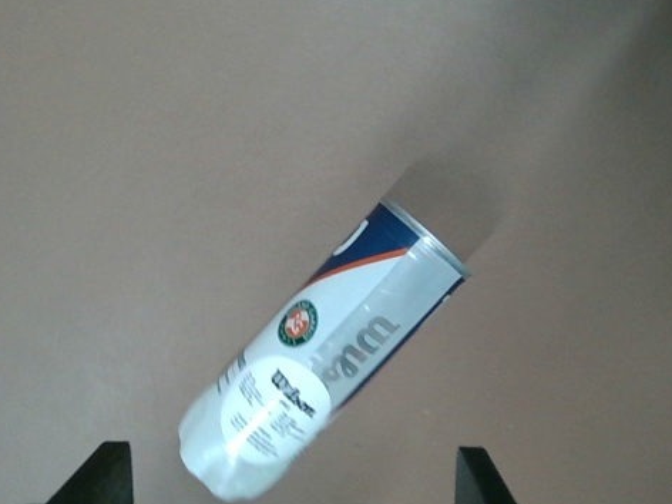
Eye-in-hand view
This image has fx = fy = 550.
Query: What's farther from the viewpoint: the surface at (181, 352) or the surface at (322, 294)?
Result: the surface at (181, 352)
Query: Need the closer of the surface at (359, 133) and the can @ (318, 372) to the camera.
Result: the can @ (318, 372)
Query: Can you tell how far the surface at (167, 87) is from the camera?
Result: roughly 372 mm
